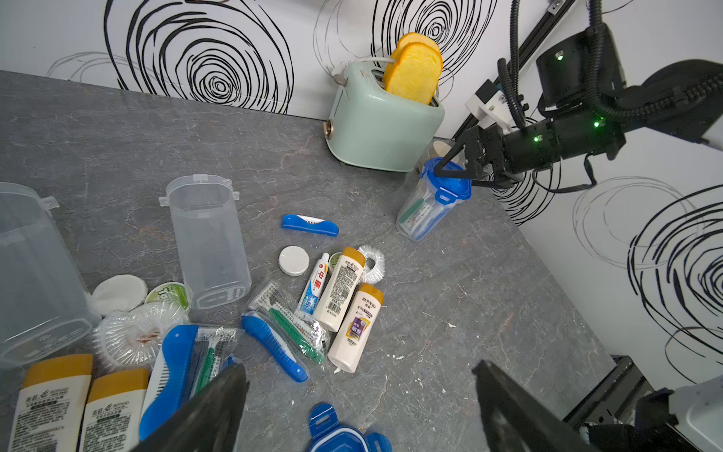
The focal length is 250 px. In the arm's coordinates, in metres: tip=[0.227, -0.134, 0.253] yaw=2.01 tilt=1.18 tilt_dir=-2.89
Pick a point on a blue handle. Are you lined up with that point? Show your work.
Blue handle: at (254, 325)
Going straight down, the gripper lands at: (268, 418)
Offset right in the picture ≈ -0.035 m
Offset up in the picture ≈ 0.085 m
Picture right, in the arm's axes = (cos(yaw), sin(yaw)) = (cos(2.01), sin(2.01)) = (-0.425, 0.905)
Picture up, in the arm's axes = (-sin(yaw), cos(yaw)) = (-0.905, -0.425)
Move = offset right × picture right + offset up × picture up = -0.035 × (-0.425, 0.905) + 0.085 × (-0.905, -0.425) = (-0.062, -0.068) m
New position = tip + move = (0.227, -0.134) + (-0.062, -0.068) = (0.165, -0.202) m
Length of the move = √((-0.062)² + (-0.068)²) = 0.092 m
Lined up (within 0.02 m)? 0.092 ≥ 0.02, so no
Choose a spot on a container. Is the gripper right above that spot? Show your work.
Container: at (64, 321)
Going straight down, the gripper lands at: (268, 418)
Offset right in the picture ≈ -0.190 m
Offset up in the picture ≈ 0.058 m
Picture right, in the arm's axes = (cos(yaw), sin(yaw)) = (cos(2.01), sin(2.01)) = (-0.425, 0.905)
Picture up, in the arm's axes = (-sin(yaw), cos(yaw)) = (-0.905, -0.425)
Move = offset right × picture right + offset up × picture up = -0.190 × (-0.425, 0.905) + 0.058 × (-0.905, -0.425) = (0.028, -0.197) m
New position = tip + move = (0.227, -0.134) + (0.028, -0.197) = (0.255, -0.331) m
Length of the move = √(0.028² + (-0.197)²) = 0.199 m
Lined up (within 0.02 m)? 0.199 ≥ 0.02, so no
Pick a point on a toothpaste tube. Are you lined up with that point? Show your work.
Toothpaste tube: at (312, 292)
Going straight down, the gripper lands at: (268, 418)
Offset right in the picture ≈ 0.032 m
Offset up in the picture ≈ 0.139 m
Picture right, in the arm's axes = (cos(yaw), sin(yaw)) = (cos(2.01), sin(2.01)) = (-0.425, 0.905)
Picture up, in the arm's axes = (-sin(yaw), cos(yaw)) = (-0.905, -0.425)
Move = offset right × picture right + offset up × picture up = 0.032 × (-0.425, 0.905) + 0.139 × (-0.905, -0.425) = (-0.139, -0.030) m
New position = tip + move = (0.227, -0.134) + (-0.139, -0.030) = (0.088, -0.164) m
Length of the move = √((-0.139)² + (-0.030)²) = 0.142 m
Lined up (within 0.02 m)? 0.142 ≥ 0.02, so no
